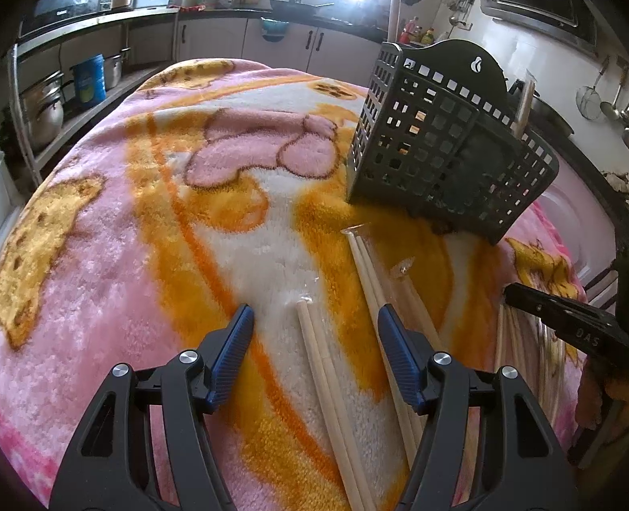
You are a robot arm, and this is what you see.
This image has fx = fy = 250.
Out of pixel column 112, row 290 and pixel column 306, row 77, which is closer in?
That would be pixel column 112, row 290.
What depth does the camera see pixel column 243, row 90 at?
Pixel column 243, row 90 sits about 28.9 centimetres away.
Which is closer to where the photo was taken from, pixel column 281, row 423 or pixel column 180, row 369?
That's pixel column 180, row 369.
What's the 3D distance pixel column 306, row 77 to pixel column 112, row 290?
That's roughly 48.6 centimetres.
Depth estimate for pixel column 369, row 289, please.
It's 13.8 centimetres away.
